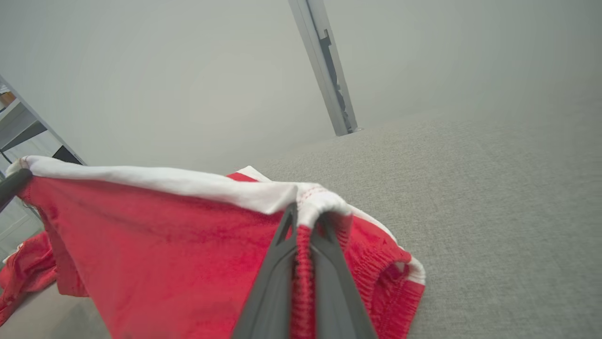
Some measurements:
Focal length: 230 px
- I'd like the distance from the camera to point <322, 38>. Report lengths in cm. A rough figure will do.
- From where the picture was taken, point <322, 38> is about 56 centimeters away.
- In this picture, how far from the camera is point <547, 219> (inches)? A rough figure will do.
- The depth of point <547, 219> is 6 inches.
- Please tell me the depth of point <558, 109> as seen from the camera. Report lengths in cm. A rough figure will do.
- The range from the camera to point <558, 109> is 23 centimeters.
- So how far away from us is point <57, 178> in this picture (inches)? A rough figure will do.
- Point <57, 178> appears at a camera distance of 7 inches.
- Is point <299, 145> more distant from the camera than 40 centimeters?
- Yes
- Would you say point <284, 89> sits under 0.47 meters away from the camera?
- No
